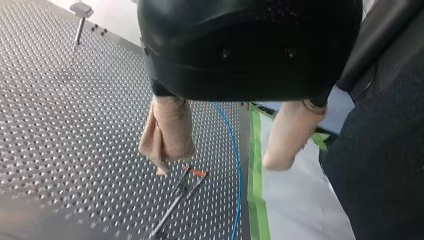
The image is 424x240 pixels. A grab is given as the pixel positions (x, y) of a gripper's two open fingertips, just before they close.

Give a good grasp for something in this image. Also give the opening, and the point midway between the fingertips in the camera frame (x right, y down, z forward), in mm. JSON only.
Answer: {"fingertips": [[178, 169], [208, 184]], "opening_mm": 72, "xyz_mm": [-48, 104, 662]}

